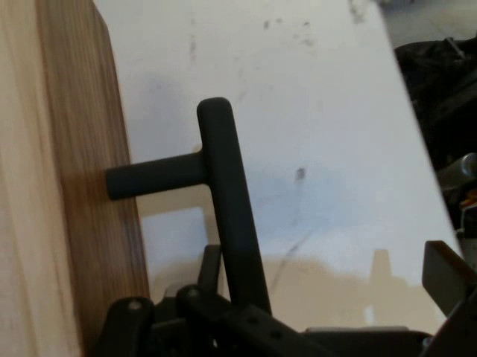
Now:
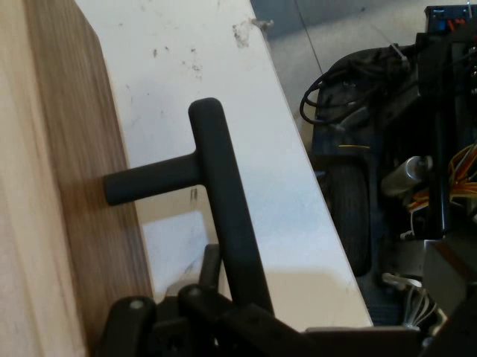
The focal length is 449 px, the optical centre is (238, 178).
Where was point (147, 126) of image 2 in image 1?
[256, 100]
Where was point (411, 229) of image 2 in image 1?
[461, 227]
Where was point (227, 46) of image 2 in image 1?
[342, 21]
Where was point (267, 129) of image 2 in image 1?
[381, 110]
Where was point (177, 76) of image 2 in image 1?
[288, 49]
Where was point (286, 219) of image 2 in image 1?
[399, 205]
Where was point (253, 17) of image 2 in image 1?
out of view
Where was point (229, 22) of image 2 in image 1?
out of view
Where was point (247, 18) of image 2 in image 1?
out of view
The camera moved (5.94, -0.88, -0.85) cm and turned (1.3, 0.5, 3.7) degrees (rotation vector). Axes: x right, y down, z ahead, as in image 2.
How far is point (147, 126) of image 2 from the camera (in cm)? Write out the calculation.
Same point in image 1: (256, 100)
Lens distortion: small
With the camera's turn undone = (256, 100) rotated by (-1.3, -0.5, -3.7) degrees = (247, 110)
Shift in x = 247 − 147 = 100 px
Pixels from centre = 247 − 238 = 9 px
Depth = (focal length × move right − pixels from centre × move ahead) / shift = (449 × 5.94 − 9 × (-0.85)) / 100 = (2667.06 − (-7.65)) / 100 = 2674.71 / 100 = 26.7 cm
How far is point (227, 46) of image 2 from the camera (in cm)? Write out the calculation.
Same point in image 1: (342, 21)
Lens distortion: small
With the camera's turn undone = (342, 21) rotated by (-1.3, -0.5, -3.7) degrees = (327, 26)
Shift in x = 327 − 227 = 100 px
Pixels from centre = 327 − 238 = 89 px
Depth = (focal length × move right − pixels from centre × move ahead) / shift = (449 × 5.94 − 89 × (-0.85)) / 100 = (2667.06 − (-75.65)) / 100 = 2742.71 / 100 = 27.4 cm
